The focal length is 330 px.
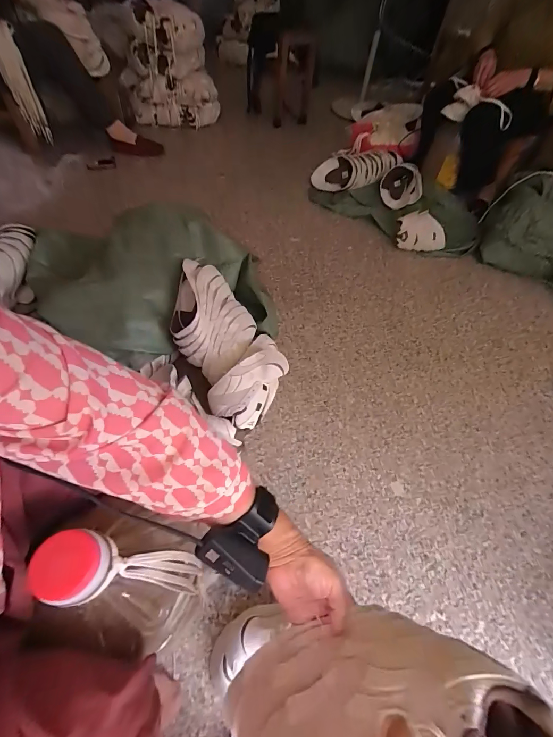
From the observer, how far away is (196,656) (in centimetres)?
59.2

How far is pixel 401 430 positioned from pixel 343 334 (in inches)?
13.22

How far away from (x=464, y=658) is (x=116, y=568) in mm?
341

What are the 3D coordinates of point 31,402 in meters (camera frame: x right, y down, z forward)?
(-0.153, 0.021, 0.206)

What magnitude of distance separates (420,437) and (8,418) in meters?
0.875

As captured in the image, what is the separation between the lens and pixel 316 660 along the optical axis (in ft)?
1.141

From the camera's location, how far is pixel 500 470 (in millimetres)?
837

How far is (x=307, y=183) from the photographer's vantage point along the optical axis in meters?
1.424

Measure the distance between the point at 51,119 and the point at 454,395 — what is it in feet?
6.857

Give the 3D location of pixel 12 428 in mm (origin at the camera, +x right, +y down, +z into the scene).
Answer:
(-171, 39, 214)

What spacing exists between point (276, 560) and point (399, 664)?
0.143 meters

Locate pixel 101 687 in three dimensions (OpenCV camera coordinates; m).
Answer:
(-0.144, 0.262, 0.273)

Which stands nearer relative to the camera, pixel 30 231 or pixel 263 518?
pixel 263 518

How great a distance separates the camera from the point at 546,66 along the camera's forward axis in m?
1.223

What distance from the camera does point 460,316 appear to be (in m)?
1.132

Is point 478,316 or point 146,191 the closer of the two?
point 478,316

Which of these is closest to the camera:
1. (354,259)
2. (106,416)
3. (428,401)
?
(106,416)

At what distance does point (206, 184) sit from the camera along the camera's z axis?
1319 mm

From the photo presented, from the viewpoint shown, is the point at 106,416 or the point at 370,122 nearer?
the point at 106,416

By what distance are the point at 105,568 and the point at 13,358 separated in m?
0.238

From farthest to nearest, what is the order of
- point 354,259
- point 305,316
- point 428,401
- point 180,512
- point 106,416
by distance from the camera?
point 354,259 → point 305,316 → point 428,401 → point 180,512 → point 106,416

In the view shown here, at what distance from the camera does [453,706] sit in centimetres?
26.9

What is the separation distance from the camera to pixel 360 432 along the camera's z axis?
0.864 meters
